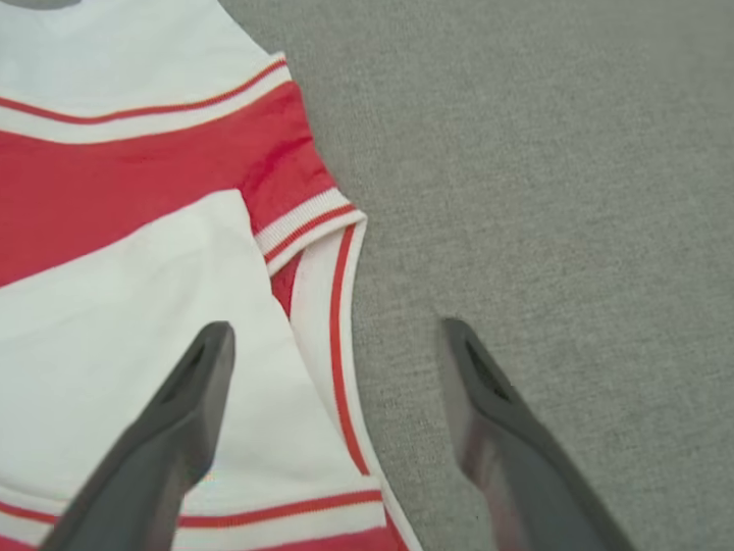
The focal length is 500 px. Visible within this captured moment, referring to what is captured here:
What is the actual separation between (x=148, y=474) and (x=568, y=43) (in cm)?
26.2

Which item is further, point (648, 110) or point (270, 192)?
point (648, 110)

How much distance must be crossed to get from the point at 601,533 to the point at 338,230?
0.15 meters

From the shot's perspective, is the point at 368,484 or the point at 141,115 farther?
the point at 141,115

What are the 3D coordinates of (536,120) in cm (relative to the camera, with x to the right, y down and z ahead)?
(7.3, -6.7, 22.8)

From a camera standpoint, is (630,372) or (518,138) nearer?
(630,372)

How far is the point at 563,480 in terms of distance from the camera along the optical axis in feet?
0.23

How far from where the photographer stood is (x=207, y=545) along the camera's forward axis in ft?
0.48

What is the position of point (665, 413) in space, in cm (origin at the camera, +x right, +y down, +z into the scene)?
(10.1, 4.7, 18.0)

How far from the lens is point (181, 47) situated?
231mm

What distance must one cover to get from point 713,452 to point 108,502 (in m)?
0.19

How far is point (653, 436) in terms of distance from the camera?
17.7 cm

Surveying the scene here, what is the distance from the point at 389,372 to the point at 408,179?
81 mm

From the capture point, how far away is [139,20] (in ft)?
0.79

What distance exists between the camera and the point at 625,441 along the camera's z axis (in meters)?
0.17

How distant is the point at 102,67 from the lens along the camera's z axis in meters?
0.23

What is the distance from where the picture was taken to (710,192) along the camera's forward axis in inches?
8.60
